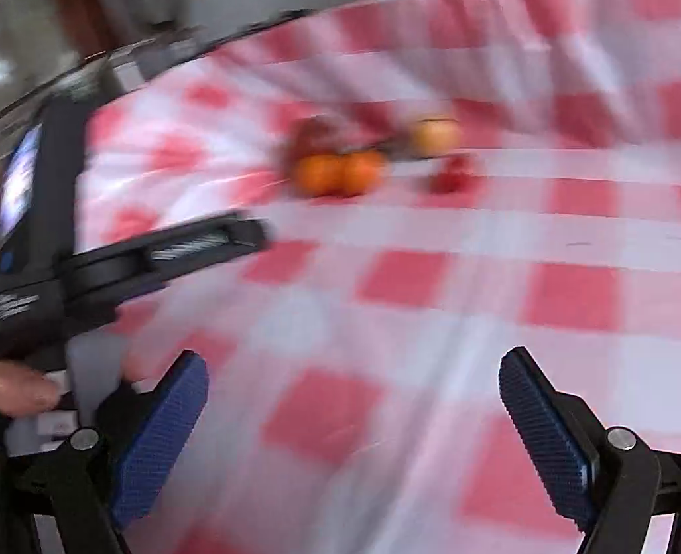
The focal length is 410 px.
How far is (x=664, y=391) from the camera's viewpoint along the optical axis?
0.478ft

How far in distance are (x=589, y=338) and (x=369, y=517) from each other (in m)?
0.142

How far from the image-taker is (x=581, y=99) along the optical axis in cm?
30.7

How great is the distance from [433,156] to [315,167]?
4.74 inches

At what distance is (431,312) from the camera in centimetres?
24.1

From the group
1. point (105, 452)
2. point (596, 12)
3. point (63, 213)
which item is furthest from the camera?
point (596, 12)

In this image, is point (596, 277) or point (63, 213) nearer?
point (63, 213)

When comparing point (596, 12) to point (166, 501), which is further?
point (596, 12)

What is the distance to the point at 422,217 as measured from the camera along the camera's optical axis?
32.5cm

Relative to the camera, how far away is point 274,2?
968mm

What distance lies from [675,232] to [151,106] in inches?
20.70

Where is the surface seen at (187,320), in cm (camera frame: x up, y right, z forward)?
(-3.6, -12.3, 31.3)

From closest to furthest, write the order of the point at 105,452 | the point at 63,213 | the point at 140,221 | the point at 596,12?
1. the point at 105,452
2. the point at 63,213
3. the point at 596,12
4. the point at 140,221

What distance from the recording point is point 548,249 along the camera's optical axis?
0.248 metres

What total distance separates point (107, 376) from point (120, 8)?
1772 mm

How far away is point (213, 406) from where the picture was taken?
23.4 cm

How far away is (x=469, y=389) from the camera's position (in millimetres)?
191

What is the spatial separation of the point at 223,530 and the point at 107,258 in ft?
0.447

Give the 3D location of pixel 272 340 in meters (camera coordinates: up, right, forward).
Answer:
(-0.042, -0.045, 0.266)

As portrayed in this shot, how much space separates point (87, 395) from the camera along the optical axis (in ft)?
0.410

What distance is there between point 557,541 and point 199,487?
6.82 inches

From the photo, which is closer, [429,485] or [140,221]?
[429,485]

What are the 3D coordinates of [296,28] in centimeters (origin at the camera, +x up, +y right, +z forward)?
(29.0, -5.4, 41.6)
